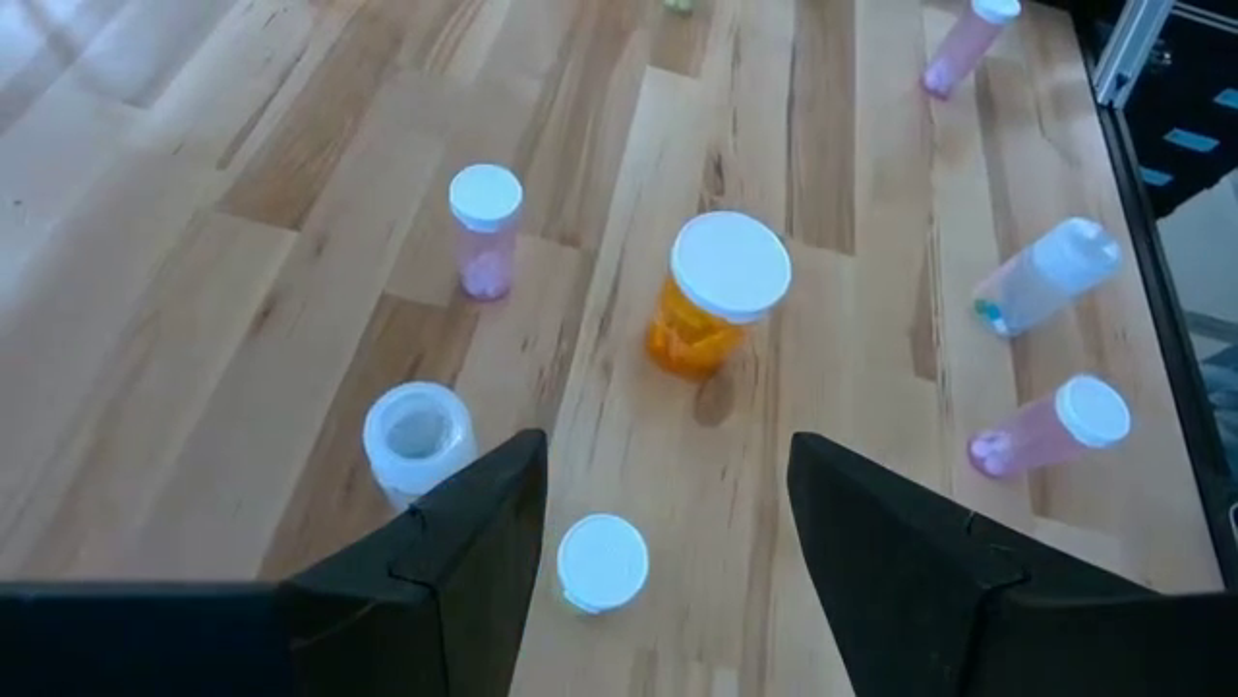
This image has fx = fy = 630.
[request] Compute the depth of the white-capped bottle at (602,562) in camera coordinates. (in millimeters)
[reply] 179mm.
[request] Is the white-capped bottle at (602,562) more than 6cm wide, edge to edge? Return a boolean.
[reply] False
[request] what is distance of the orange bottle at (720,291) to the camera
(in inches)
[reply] 8.9in.
